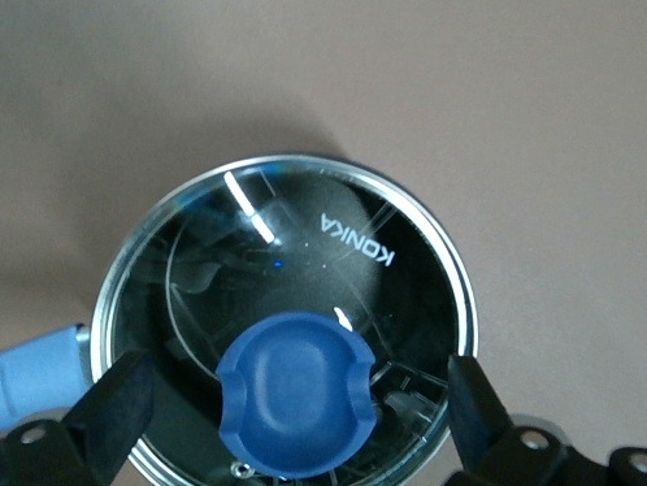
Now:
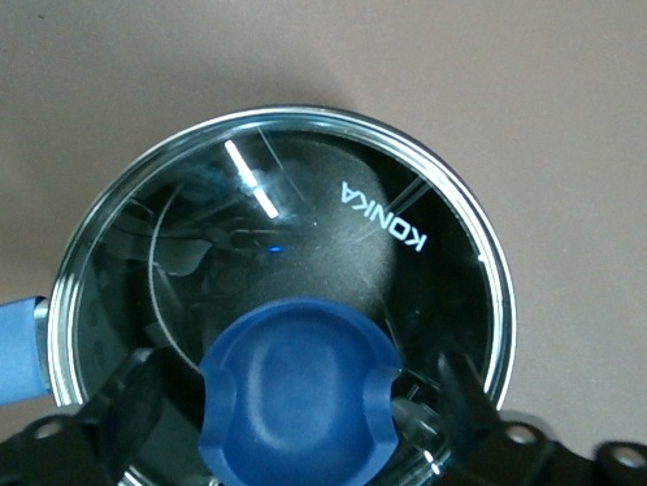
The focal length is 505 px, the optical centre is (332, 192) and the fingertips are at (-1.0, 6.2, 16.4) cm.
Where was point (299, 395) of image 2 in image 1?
[297, 389]
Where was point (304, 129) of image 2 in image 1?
[288, 171]
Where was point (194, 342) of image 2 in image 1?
[209, 352]
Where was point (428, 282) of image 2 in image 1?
[411, 287]
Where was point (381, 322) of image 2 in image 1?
[365, 325]
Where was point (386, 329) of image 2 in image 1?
[370, 330]
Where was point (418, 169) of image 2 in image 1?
[386, 198]
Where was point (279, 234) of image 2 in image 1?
[277, 253]
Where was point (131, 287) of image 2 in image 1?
[153, 308]
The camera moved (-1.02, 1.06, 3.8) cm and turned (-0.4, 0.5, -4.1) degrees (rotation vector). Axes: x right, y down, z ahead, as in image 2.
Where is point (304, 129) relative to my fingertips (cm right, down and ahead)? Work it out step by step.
Match in image 1: (288, 171)
Lens distortion: small
Corrected for the turn = (288, 171) rotated by (0.4, -0.5, 4.1) degrees = (285, 164)
Shift in y = 164 - 129 = 35 px
Pixels from centre = 164 - 192 = -28 px
Depth = (focal length · move down - pixels from centre · move ahead) / shift = (505 · 1.06 - (-28) · 3.8) / 35 = (535.3 - (-106.4)) / 35 = 641.7 / 35 = 18.3 cm
Right of the camera = (x - centre x) · depth / focal length = (304 - 332) · 18.3 / 505 = -1.0 cm
Down from the camera = (y - centre y) · depth / focal length = (129 - 192) · 18.3 / 505 = -2.3 cm
From the fingertips = (right, down, depth) - fingertips = (-1.0, -2.3, 18.3) - (-1.0, 6.2, 16.4) = (0.0, -8.5, 1.9) cm
If I closed now, would that point be between the fingertips? no
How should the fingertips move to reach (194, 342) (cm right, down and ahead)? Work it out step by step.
Match in image 1: (209, 352)
Lens distortion: small
Corrected for the turn = (209, 352) rotated by (0.4, -0.5, 4.1) degrees = (194, 339)
Shift in y = 339 - 342 = -3 px, too small to triangulate
Estimated depth ≈ 21.0 cm
Right of the camera = (x - centre x) · depth / focal length = (194 - 332) · 21.0 / 505 = -5.7 cm
Down from the camera = (y - centre y) · depth / focal length = (342 - 192) · 21.0 / 505 = 6.2 cm
From the fingertips = (right, down, depth) - fingertips = (-5.7, 6.2, 21.0) - (-1.0, 6.2, 16.4) = (-4.7, 0.0, 4.6) cm
If I closed now, would that point be between the fingertips? no
